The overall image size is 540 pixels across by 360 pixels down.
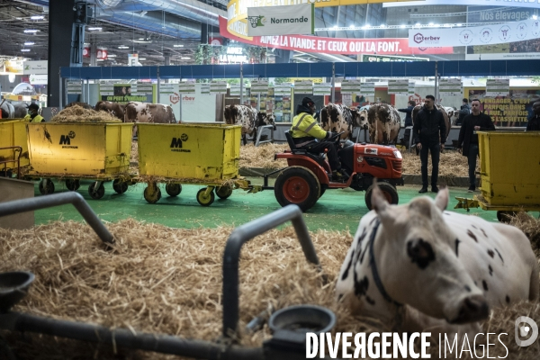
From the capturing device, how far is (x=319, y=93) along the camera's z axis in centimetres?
1703

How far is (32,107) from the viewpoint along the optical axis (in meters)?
13.6

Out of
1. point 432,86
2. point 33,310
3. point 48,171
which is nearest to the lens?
point 33,310

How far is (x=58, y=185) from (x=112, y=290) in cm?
873

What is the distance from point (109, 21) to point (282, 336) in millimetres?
25969

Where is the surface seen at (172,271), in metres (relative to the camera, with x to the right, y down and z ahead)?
(-0.61, 0.57, 3.66)

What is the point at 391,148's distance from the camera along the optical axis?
8945 mm

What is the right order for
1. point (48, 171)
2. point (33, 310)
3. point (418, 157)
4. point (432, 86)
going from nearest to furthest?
point (33, 310) < point (48, 171) < point (418, 157) < point (432, 86)

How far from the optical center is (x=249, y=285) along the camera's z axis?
3.28 metres

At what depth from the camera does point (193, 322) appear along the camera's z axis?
2783 millimetres

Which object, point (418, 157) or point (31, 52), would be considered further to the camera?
point (31, 52)

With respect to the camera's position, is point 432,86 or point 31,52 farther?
point 31,52

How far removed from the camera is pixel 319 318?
2529mm

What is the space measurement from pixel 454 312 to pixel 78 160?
8907 mm

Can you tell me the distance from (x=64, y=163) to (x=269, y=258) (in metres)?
7.22

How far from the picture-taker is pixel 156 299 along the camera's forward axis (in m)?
3.20

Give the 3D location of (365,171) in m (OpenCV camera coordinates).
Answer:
(1.45, -0.13, 8.85)

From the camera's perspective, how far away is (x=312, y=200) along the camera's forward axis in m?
8.73

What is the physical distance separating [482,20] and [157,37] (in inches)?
746

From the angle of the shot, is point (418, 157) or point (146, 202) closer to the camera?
point (146, 202)

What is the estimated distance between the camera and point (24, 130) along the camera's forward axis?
37.2 feet

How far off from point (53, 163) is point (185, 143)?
2543 millimetres

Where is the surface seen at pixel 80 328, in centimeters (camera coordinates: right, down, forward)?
(-87, 68, 268)
